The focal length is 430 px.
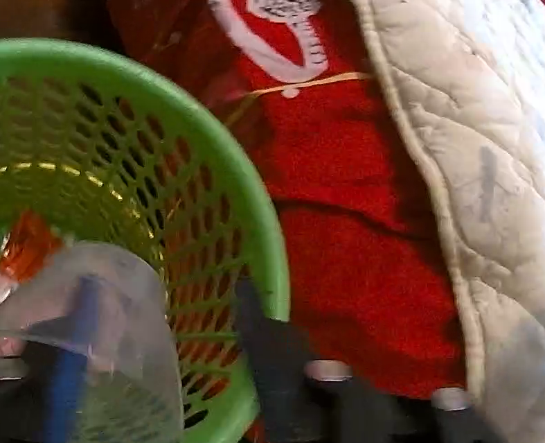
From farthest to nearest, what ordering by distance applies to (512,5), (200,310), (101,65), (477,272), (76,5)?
1. (76,5)
2. (512,5)
3. (200,310)
4. (477,272)
5. (101,65)

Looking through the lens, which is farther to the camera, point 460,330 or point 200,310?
point 200,310

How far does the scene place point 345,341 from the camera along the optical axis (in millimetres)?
258

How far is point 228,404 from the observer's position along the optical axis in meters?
0.217

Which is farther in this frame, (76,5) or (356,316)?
(76,5)

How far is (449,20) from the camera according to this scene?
0.302 metres

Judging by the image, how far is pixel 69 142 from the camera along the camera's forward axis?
0.289 m

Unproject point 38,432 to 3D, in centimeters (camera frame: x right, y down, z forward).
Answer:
(-3.8, 3.9, 6.1)

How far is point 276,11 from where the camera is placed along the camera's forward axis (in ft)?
1.091

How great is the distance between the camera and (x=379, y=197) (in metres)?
0.281

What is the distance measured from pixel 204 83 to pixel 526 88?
12.91 inches

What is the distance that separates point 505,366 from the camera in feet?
0.716

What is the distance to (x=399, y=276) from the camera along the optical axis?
0.867ft

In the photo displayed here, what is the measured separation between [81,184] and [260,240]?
20.2 centimetres

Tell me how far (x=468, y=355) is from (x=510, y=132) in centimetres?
15.3

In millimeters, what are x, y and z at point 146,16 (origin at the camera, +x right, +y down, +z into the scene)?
(-145, -250, 462)

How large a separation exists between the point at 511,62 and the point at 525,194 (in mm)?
221

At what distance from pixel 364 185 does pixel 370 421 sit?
226 mm

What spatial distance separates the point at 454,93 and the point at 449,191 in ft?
0.240

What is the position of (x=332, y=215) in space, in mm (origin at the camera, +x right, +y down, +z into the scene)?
(39, -3, 280)

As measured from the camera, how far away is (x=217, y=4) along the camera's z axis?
0.336 metres

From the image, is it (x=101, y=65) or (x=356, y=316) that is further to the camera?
(x=356, y=316)

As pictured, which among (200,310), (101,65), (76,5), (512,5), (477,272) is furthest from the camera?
(76,5)
